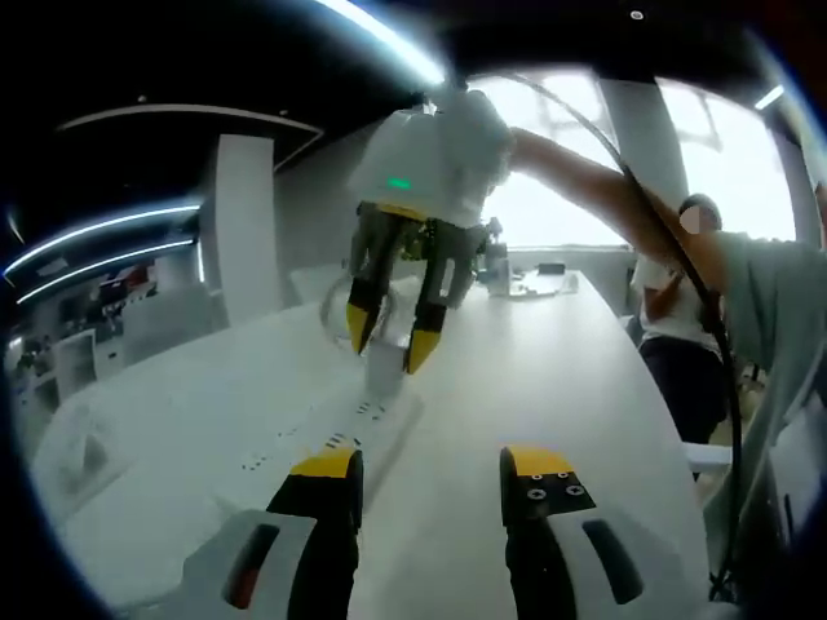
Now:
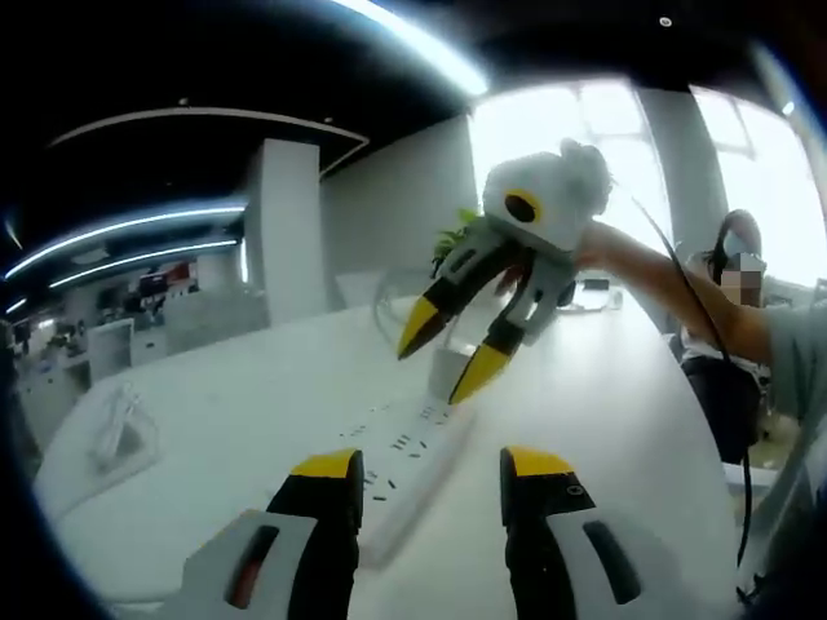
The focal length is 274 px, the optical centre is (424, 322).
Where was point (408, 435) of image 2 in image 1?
[342, 433]
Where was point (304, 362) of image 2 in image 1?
[254, 361]
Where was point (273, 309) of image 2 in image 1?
[229, 309]
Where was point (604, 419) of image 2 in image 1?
[557, 405]
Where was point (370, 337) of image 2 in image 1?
[320, 332]
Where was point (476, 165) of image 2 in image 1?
hidden
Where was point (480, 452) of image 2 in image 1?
[423, 446]
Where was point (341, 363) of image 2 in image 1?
[290, 360]
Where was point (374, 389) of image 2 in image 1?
[319, 385]
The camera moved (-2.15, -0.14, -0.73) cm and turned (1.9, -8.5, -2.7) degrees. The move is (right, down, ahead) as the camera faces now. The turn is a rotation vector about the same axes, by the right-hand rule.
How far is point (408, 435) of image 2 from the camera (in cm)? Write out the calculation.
In image 1: (342, 433)
Lens distortion: too large to triangulate
Estimated depth ≈ 19.8 cm
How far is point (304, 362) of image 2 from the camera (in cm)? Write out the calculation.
In image 1: (254, 361)
Lens distortion: too large to triangulate
Estimated depth ≈ 44.8 cm
